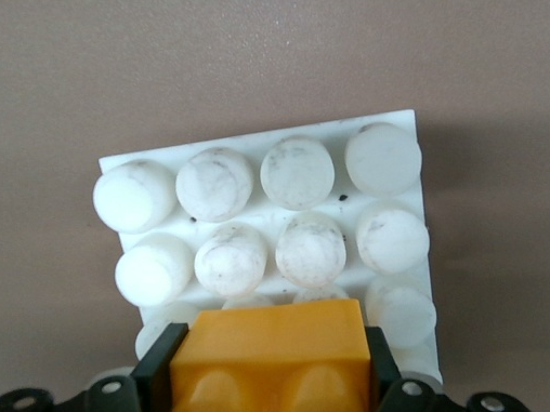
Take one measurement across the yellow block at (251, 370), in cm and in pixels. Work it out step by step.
True size ≈ 5.9 cm
Opposite edges: (170, 370), (370, 370)
Size in pixels = 370 - 170 = 200 px
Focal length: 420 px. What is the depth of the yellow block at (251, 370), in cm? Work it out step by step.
Distance from the camera = focal length * true size / size in pixels = 420 * 5.9 / 200 = 12.4 cm
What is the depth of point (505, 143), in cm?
16.9
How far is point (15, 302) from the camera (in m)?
0.189
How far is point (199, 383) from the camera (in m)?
0.120
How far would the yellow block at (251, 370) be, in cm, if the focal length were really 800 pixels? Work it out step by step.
Distance from the camera = focal length * true size / size in pixels = 800 * 5.9 / 200 = 23.6 cm
